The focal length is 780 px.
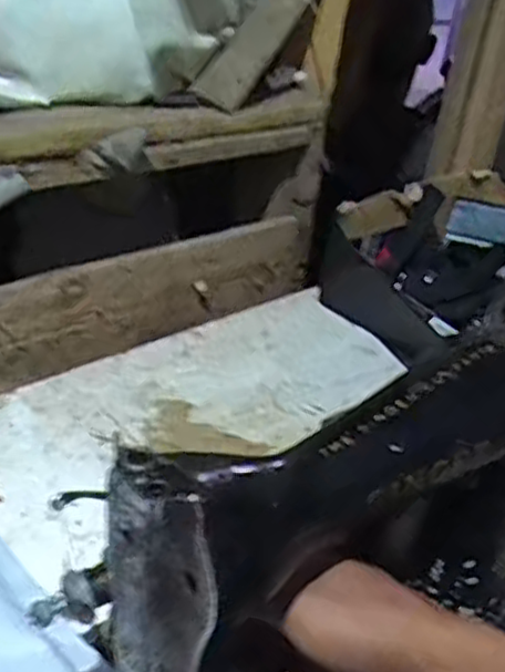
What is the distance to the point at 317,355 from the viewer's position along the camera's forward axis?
72.7 centimetres

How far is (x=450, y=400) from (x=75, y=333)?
51.7 cm

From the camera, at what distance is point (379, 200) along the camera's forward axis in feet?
2.66

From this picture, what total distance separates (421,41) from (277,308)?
2.744 feet

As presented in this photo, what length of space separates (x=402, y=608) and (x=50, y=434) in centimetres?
33.7

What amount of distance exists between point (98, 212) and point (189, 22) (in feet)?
0.68

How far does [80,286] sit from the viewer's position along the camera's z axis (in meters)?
0.80

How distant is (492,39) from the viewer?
0.94 meters

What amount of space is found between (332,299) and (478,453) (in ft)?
1.39

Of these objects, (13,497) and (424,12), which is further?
(424,12)

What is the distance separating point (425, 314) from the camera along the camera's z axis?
0.68 meters

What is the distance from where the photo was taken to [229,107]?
816mm

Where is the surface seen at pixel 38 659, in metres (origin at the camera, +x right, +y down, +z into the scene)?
(-0.119, 0.179, 0.427)

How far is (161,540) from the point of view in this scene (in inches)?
11.64

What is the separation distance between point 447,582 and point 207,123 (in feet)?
1.74

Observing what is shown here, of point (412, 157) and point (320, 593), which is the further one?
point (412, 157)

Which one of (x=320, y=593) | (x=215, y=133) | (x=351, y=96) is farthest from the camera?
(x=351, y=96)

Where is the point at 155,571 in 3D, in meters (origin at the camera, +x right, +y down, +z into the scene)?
(-0.038, 0.093, 0.305)

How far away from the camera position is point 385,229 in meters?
0.82

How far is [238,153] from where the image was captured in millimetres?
846

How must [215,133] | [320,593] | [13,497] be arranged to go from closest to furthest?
[320,593] < [13,497] < [215,133]

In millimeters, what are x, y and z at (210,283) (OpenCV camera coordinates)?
(-46, -57, 887)

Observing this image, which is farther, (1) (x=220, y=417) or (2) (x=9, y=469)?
(1) (x=220, y=417)
